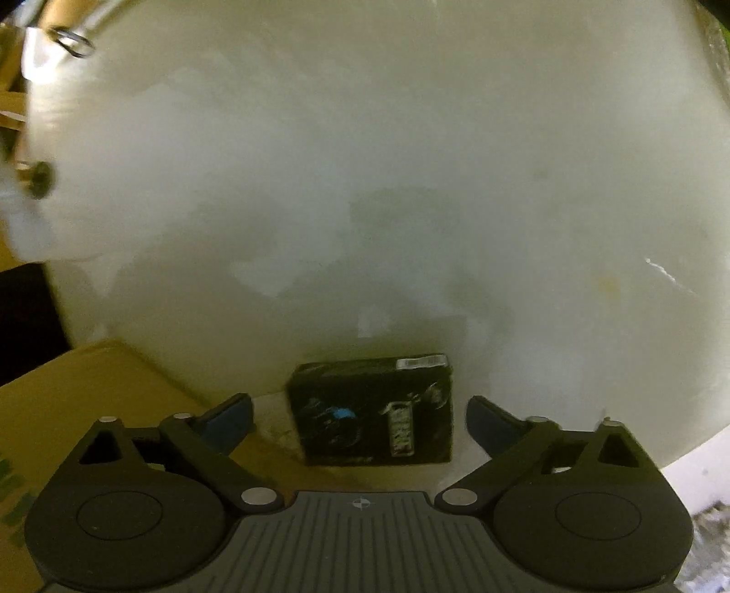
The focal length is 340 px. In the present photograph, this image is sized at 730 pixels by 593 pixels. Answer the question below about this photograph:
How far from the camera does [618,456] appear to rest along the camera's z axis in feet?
0.22

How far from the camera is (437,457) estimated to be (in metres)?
0.14

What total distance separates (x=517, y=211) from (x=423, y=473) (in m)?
0.15

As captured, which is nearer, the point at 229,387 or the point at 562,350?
the point at 562,350

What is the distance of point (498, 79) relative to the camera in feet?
0.38

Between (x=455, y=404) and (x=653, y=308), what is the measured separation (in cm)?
12.5

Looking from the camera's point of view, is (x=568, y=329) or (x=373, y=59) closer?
(x=373, y=59)

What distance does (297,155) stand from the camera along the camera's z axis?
5.41 inches

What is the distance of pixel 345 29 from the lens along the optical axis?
0.378 ft

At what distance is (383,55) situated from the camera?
0.389 ft

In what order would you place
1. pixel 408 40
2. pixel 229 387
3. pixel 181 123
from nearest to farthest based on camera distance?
1. pixel 408 40
2. pixel 181 123
3. pixel 229 387

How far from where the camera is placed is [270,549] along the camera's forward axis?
0.04 m

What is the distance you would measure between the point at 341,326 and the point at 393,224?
5.2cm

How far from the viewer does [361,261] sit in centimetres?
14.9

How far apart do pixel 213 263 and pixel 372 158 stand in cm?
9.1

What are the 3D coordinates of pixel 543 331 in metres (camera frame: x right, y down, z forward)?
(0.088, 0.006, 0.148)

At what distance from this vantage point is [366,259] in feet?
0.49

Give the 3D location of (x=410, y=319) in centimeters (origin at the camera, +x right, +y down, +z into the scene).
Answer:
(2.3, 0.0, 15.4)

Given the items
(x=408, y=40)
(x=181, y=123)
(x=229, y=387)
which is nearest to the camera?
(x=408, y=40)

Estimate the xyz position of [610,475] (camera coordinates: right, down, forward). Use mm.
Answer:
(54, 34, 53)

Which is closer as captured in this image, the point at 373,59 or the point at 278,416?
the point at 373,59

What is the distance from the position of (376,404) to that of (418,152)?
0.351ft

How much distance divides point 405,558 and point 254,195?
0.15 meters
